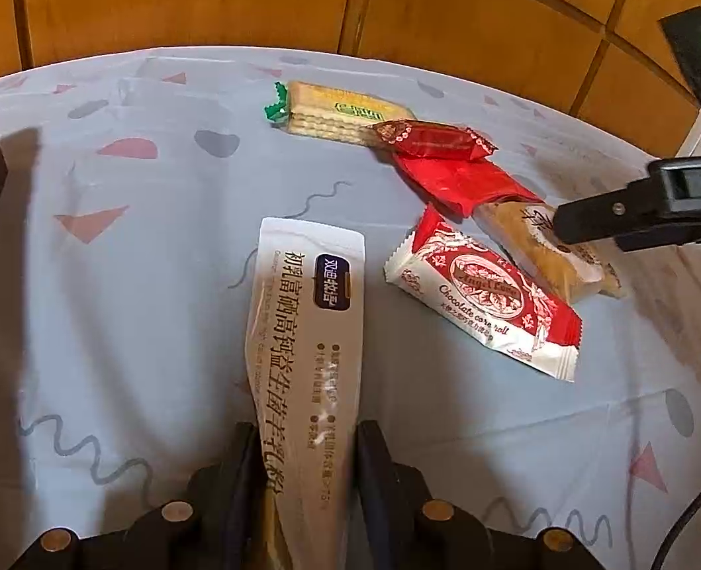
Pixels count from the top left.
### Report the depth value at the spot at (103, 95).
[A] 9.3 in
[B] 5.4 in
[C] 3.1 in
A

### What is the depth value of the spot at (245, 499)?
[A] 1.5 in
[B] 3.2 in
B

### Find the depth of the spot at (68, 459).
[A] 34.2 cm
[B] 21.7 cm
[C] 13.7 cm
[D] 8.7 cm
D

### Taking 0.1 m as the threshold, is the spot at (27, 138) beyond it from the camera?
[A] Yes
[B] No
A

